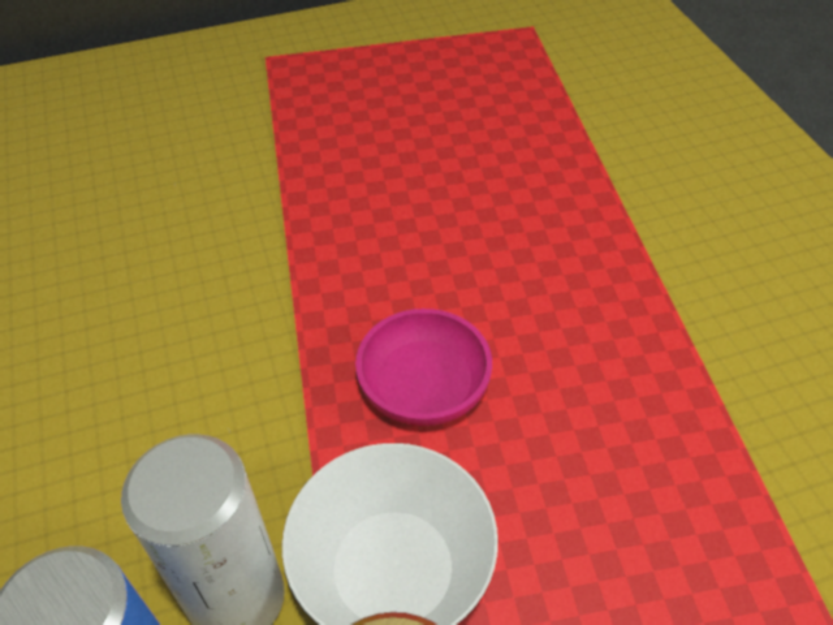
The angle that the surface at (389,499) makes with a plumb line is 30°.
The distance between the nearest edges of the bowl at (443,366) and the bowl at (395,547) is 0.035 meters.
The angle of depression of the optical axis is 50°.
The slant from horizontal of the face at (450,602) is 60°.
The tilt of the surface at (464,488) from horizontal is 61°.
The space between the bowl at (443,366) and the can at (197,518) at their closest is 0.107 meters.
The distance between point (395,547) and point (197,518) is 0.155 meters.
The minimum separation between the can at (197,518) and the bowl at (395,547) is 0.005 meters.
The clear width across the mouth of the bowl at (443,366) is 0.080 meters.
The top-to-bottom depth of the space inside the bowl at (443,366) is 0.019 meters.
